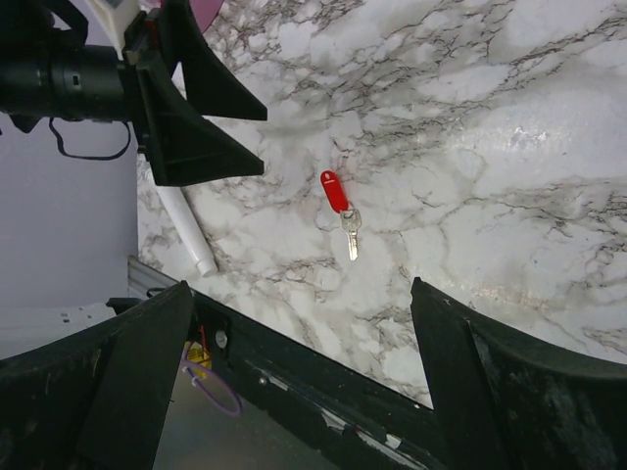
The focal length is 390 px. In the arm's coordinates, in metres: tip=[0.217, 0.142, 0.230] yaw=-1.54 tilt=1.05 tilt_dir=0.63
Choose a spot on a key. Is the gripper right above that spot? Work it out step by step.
Key: at (351, 219)
Where the gripper would land: (499, 245)
Error right in the picture ≈ -0.150 m
Error up in the picture ≈ 0.018 m
Picture right, in the arm's axes = (cos(yaw), sin(yaw)) = (cos(-1.54), sin(-1.54)) = (0.031, -1.000)
Picture up, in the arm's axes = (-sin(yaw), cos(yaw)) = (1.000, 0.031)
Move = error right × picture right + error up × picture up = -0.150 × (0.031, -1.000) + 0.018 × (1.000, 0.031) = (0.013, 0.151) m
New position = tip + move = (0.217, 0.142) + (0.013, 0.151) = (0.230, 0.293) m
Length of the move = √(0.013² + 0.151²) = 0.152 m
Lined up (within 0.02 m)? 0.152 ≥ 0.02, so no
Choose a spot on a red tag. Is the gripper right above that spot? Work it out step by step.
Red tag: at (329, 180)
Where the gripper would land: (499, 245)
Error right in the picture ≈ -0.165 m
Error up in the picture ≈ 0.058 m
Picture right, in the arm's axes = (cos(yaw), sin(yaw)) = (cos(-1.54), sin(-1.54)) = (0.031, -1.000)
Picture up, in the arm's axes = (-sin(yaw), cos(yaw)) = (1.000, 0.031)
Move = error right × picture right + error up × picture up = -0.165 × (0.031, -1.000) + 0.058 × (1.000, 0.031) = (0.053, 0.167) m
New position = tip + move = (0.217, 0.142) + (0.053, 0.167) = (0.270, 0.309) m
Length of the move = √(0.053² + 0.167²) = 0.175 m
Lined up (within 0.02 m)? 0.175 ≥ 0.02, so no
